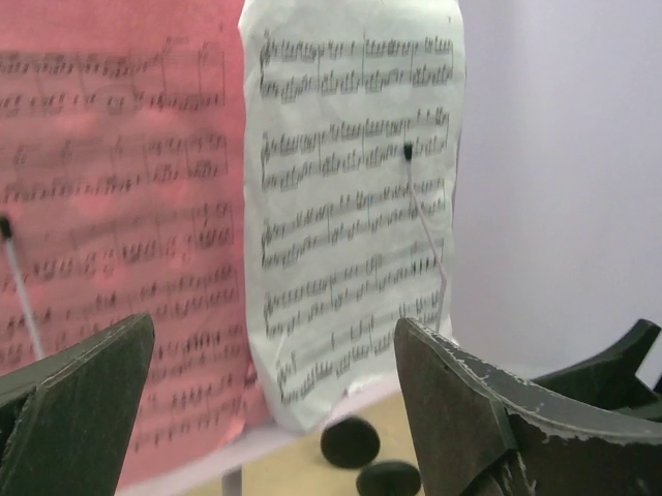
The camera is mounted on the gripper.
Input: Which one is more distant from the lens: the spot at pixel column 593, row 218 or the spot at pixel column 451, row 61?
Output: the spot at pixel column 593, row 218
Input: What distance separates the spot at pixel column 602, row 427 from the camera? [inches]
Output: about 2.5 inches
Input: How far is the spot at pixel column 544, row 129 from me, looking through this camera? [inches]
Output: about 31.9 inches
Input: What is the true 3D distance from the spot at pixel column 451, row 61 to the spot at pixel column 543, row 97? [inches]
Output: about 21.5 inches
